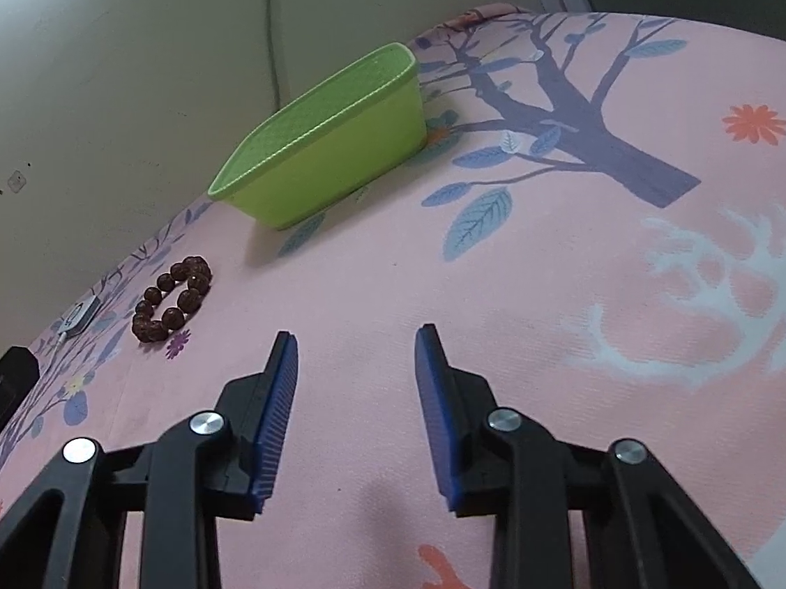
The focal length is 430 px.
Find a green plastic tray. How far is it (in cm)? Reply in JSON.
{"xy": [360, 120], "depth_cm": 25.4}
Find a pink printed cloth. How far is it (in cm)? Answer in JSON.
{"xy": [648, 224], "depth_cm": 13.1}
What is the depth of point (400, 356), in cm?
15.9
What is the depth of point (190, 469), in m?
0.064
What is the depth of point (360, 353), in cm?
17.2
